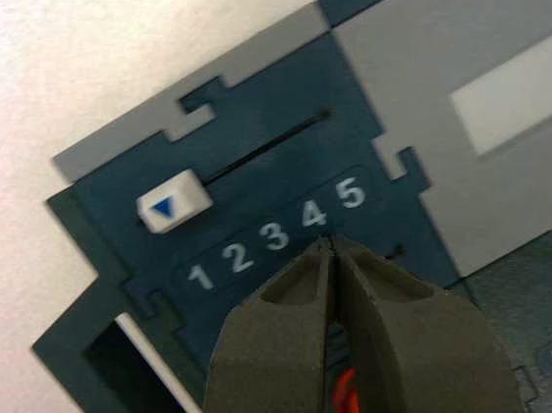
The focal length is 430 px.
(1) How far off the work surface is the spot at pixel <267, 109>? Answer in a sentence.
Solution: Its height is 3.4 inches.
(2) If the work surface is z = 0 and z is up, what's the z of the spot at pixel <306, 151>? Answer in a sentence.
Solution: Its height is 3.4 inches.
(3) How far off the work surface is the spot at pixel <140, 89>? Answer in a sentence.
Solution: Its height is 0.0 inches.
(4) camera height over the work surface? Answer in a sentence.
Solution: It's 8.9 inches up.
